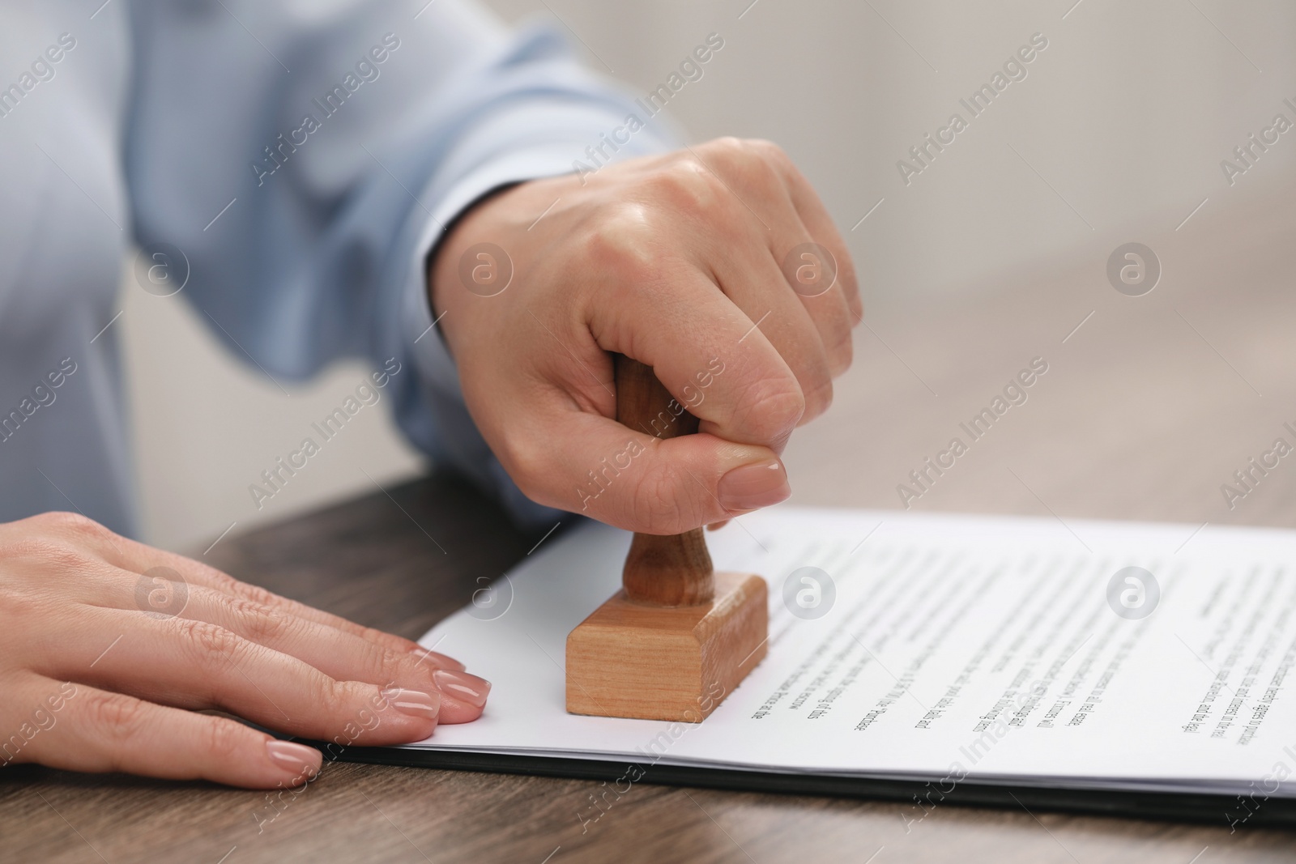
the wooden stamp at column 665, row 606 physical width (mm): 47
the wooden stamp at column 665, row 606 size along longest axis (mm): 83
